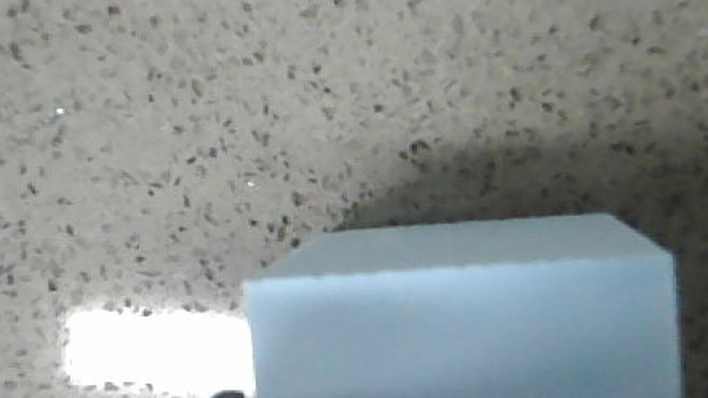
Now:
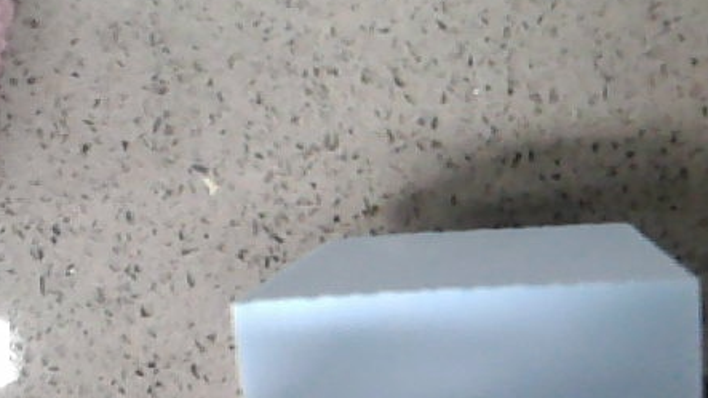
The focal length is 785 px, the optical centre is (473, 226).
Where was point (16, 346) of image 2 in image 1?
out of view
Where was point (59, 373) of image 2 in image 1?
out of view
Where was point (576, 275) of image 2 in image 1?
moved
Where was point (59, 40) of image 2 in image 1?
out of view
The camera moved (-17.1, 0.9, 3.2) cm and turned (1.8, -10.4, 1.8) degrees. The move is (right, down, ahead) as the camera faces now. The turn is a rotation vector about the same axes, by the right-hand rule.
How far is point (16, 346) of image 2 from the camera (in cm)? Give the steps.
Match in image 1: out of view, so can't triangulate
Depth by eye: about 19.5 cm
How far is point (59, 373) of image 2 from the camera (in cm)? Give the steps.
Match in image 1: out of view, so can't triangulate
Depth by eye: about 19.4 cm
